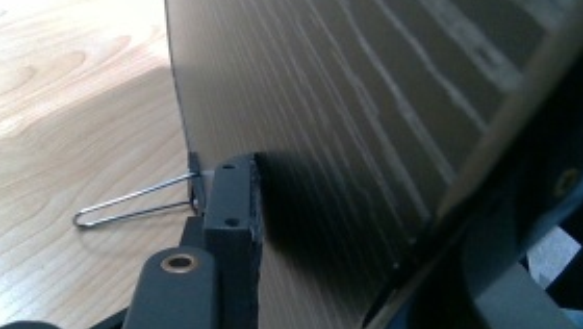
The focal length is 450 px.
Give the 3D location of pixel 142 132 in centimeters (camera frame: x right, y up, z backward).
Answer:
(-10.2, 2.2, -30.5)

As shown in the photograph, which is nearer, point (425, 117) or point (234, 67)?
point (425, 117)

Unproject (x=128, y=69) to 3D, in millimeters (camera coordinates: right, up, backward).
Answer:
(-126, 73, -342)

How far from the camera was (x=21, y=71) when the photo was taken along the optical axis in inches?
11.58

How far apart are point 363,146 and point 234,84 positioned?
104mm

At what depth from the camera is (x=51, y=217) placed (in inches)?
9.19

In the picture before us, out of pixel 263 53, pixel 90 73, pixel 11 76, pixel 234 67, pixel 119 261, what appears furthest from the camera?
pixel 90 73

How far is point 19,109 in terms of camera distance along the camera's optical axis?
273mm

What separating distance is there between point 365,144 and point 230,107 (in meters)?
0.112

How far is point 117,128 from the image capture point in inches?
11.71

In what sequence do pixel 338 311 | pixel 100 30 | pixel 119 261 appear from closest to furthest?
pixel 338 311 → pixel 119 261 → pixel 100 30

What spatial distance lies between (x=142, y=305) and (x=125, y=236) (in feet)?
0.650

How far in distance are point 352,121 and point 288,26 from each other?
3.0 centimetres

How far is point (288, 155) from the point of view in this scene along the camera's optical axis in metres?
0.094

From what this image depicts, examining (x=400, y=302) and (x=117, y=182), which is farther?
(x=117, y=182)

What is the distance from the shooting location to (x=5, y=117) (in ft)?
0.866

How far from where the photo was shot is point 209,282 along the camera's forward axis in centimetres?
6.8

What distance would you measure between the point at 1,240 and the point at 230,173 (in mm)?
176

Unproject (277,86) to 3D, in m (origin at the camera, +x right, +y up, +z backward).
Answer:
(-0.003, 0.016, -0.095)

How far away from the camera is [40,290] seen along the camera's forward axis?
205mm

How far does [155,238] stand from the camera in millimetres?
253

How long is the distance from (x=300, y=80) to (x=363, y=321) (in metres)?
0.043

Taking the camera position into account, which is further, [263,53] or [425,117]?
[263,53]
